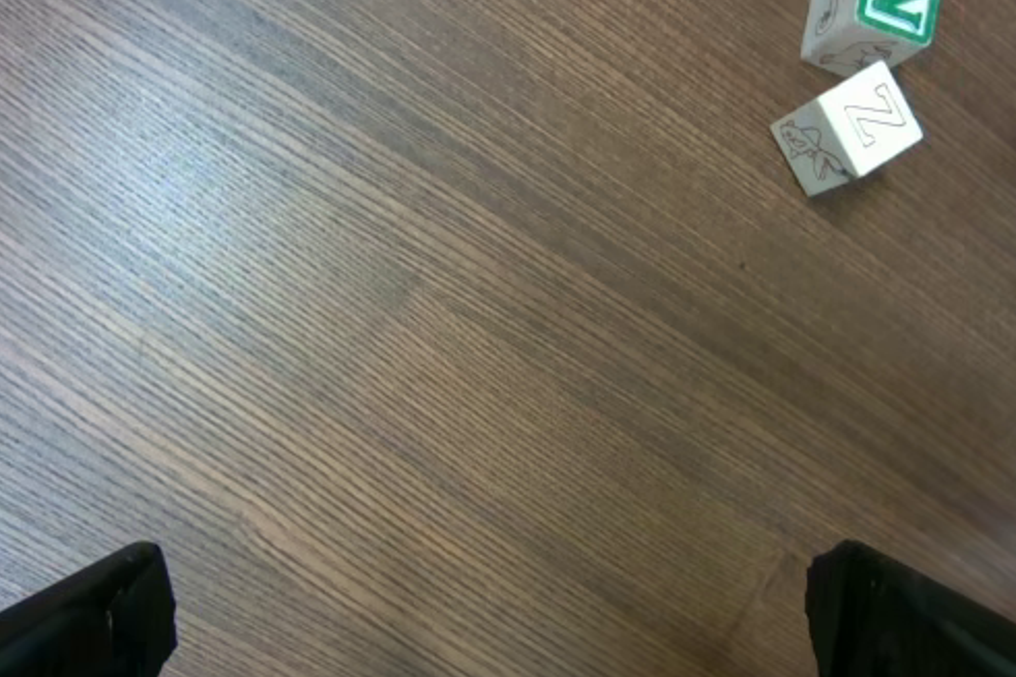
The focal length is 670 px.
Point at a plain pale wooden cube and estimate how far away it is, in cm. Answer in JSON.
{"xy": [853, 129], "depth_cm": 22.4}
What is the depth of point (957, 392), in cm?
26.2
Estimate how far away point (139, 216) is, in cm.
21.1
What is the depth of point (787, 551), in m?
0.245
